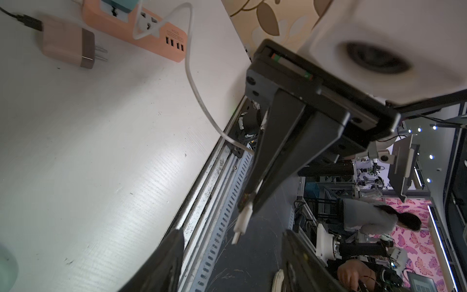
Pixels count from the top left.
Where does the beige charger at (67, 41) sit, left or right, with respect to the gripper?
left
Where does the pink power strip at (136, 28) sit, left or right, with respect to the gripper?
left
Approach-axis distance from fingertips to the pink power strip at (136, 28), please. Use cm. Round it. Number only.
24
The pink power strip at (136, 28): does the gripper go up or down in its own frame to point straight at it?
up
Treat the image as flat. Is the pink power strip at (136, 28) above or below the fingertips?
above
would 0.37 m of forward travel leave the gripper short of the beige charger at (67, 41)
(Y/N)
N
